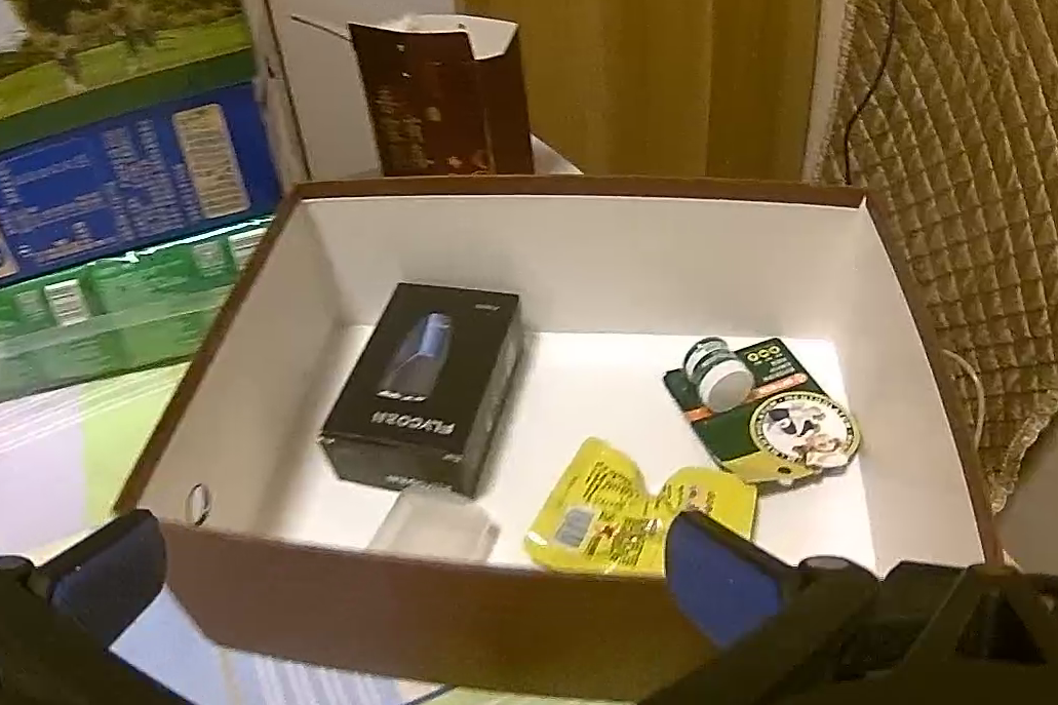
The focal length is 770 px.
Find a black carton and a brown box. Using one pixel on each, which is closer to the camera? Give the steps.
Black carton: pixel (418, 407), depth: about 39.6 cm
Brown box: pixel (440, 79), depth: about 49.4 cm
Depths: 39.6 < 49.4
Closer: black carton
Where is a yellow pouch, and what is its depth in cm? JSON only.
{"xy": [599, 519], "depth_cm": 36.6}
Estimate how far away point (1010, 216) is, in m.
0.587
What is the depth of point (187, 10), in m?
0.367
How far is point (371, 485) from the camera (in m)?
0.417
